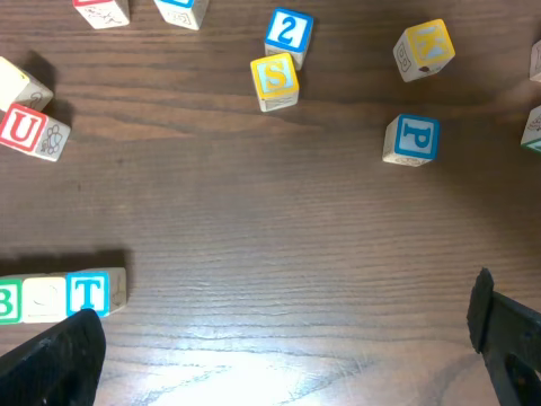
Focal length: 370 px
Determine the distance from the surface at x=249, y=86 to the surface at x=529, y=323. Report lengths in cm.
=> I get 25.8 cm.
Is the surface at x=523, y=331 nearer than 5 cm to the camera or not?
=> No.
Can you tell me which is farther away, the surface at x=311, y=376 or the surface at x=529, y=323?
=> The surface at x=311, y=376 is further away.
What's the spatial distance between the surface at x=475, y=201 and the surface at x=88, y=203, in cm?
=> Somewhere around 30.3 cm.
Give the depth of the surface at x=88, y=203 relative to the camera. Report lengths in cm.
=> Roughly 28.8 cm from the viewpoint.
distance from camera to the surface at x=249, y=86, in cm?
=> I'd estimate 29.2 cm.
Estimate the distance between the camera and the surface at x=475, y=201. Report lengths in cm.
=> Close to 28.2 cm.
